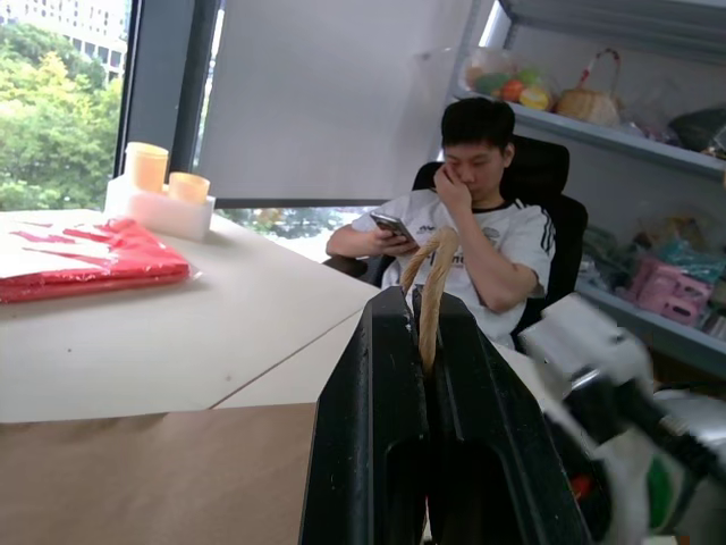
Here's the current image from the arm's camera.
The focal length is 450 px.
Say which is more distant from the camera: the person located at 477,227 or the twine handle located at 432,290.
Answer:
The person.
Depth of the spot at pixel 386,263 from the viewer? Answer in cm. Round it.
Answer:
124 cm.
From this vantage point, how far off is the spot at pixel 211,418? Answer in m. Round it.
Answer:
0.35 m.
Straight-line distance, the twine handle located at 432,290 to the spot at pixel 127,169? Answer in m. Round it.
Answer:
0.73 m.
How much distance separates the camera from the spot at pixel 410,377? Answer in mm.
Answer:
64 mm.
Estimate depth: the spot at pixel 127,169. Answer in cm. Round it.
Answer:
68 cm.
